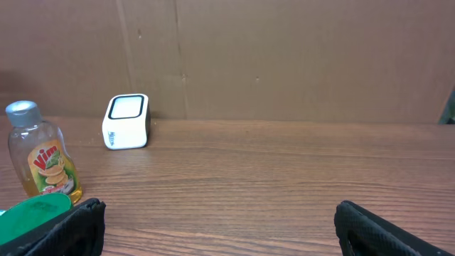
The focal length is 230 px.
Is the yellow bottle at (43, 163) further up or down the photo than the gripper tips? up
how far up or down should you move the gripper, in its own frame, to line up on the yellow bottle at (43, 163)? 101 mm down
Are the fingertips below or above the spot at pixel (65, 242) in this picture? above
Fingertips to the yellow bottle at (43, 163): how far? 323 mm
